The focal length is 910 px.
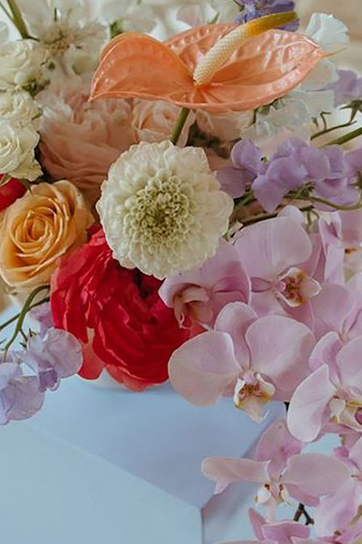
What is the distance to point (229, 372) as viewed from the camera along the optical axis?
23.6 inches

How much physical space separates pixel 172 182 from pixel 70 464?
0.39 m

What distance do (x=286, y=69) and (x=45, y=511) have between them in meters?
0.55

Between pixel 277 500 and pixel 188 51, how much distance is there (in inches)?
12.2

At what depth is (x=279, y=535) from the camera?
64cm

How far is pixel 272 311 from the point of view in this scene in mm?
618

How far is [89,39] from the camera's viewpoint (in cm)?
69

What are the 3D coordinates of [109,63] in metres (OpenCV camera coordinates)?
(-0.04, -0.13, 0.56)

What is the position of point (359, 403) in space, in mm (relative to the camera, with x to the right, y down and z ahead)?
(115, 85, 585)

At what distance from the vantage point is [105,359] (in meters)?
0.63

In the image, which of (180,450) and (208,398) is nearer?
(208,398)

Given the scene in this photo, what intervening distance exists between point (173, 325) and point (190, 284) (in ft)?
0.13

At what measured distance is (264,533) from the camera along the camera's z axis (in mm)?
640

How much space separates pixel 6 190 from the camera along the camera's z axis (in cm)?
67

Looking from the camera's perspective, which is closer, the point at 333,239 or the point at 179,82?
the point at 179,82

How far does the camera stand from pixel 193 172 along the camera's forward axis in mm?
523

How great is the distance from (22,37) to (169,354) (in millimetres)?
278

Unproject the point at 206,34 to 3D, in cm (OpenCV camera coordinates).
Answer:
(2, -16, 62)

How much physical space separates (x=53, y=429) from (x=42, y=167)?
0.87 ft

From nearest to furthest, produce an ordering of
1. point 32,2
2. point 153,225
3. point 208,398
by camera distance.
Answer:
point 153,225 < point 208,398 < point 32,2

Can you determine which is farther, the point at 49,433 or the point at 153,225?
the point at 49,433

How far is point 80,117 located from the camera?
66 centimetres

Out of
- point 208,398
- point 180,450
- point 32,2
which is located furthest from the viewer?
point 32,2
